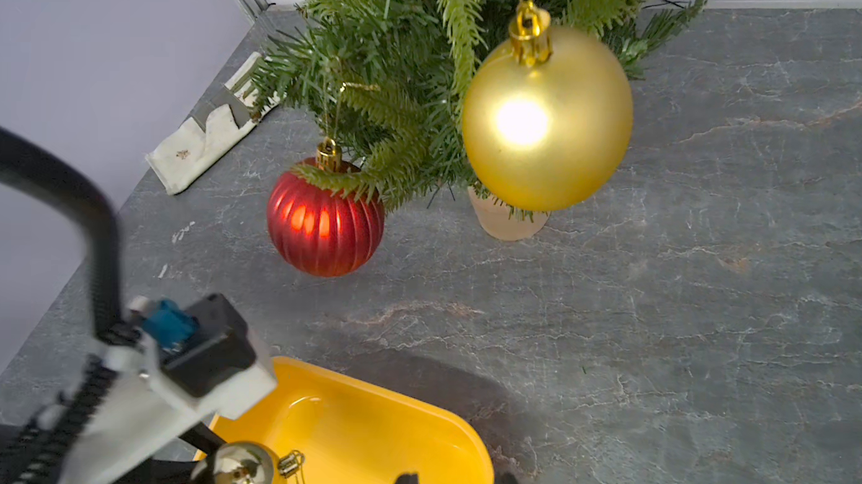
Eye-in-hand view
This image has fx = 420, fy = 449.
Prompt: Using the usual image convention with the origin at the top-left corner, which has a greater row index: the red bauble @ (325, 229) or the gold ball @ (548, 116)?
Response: The red bauble

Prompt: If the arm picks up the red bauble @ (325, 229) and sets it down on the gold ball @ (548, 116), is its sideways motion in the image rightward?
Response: Yes

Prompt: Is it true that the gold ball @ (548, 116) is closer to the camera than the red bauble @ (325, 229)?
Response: Yes

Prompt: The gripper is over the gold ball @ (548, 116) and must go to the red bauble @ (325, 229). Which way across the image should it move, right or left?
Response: Left

